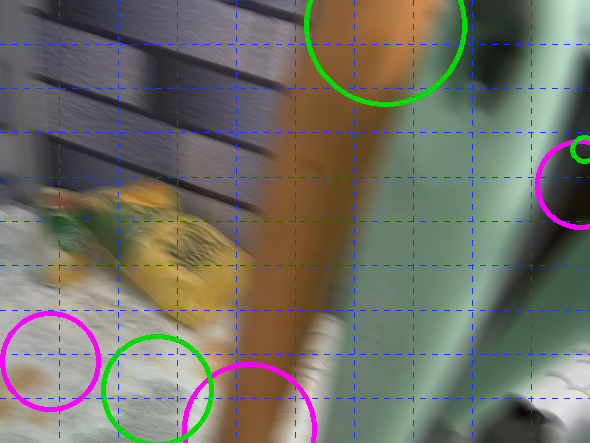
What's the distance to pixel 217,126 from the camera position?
about 70.4 cm
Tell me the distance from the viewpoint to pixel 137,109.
about 72.5 cm
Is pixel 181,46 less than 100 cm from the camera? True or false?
true
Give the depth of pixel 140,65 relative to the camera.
about 69.8 cm
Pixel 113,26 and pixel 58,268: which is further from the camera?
pixel 113,26
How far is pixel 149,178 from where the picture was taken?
about 76.5 cm
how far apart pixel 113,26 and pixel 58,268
about 35.2 cm
